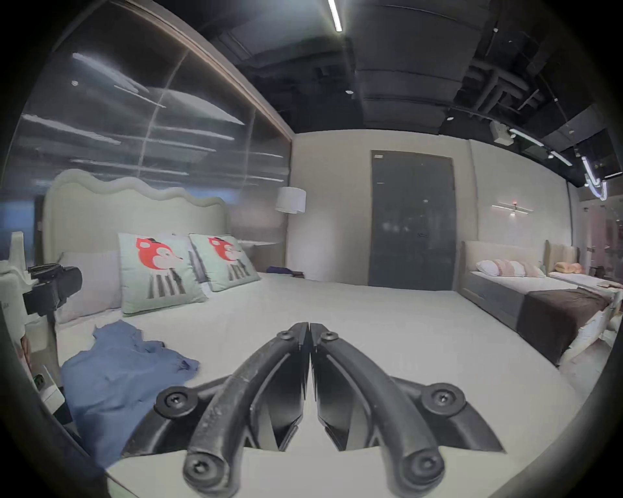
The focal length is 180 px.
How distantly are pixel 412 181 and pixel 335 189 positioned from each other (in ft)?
4.11

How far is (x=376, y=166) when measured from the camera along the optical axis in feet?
8.69

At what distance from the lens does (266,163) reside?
2368mm

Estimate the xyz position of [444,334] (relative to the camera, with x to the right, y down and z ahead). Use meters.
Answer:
(0.490, 0.314, 0.517)

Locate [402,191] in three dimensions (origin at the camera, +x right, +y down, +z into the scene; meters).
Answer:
(1.408, -0.900, 2.553)

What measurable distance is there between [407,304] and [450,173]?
2710 mm

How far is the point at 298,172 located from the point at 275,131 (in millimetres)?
838

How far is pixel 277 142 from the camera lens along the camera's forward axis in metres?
2.58

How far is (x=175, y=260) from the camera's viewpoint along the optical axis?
71.8 cm

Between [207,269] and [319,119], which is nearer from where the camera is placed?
[207,269]

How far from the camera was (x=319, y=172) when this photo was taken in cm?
291.9

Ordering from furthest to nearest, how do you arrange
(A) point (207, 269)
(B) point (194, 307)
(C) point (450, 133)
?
(C) point (450, 133), (A) point (207, 269), (B) point (194, 307)

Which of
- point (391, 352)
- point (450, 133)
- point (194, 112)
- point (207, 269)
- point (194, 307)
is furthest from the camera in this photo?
point (450, 133)

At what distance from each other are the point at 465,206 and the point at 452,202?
0.792 feet

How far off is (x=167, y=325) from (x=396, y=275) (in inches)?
111.22

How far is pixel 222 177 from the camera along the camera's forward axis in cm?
159.0

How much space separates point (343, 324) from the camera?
65.1 centimetres

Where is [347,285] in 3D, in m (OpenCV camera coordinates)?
(0.257, 0.252, 1.272)

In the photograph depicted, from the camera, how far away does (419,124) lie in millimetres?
2215

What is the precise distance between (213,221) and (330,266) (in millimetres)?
1953

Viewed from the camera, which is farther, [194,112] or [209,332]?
[194,112]

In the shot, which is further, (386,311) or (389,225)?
(389,225)

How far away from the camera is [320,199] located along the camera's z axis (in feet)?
9.62
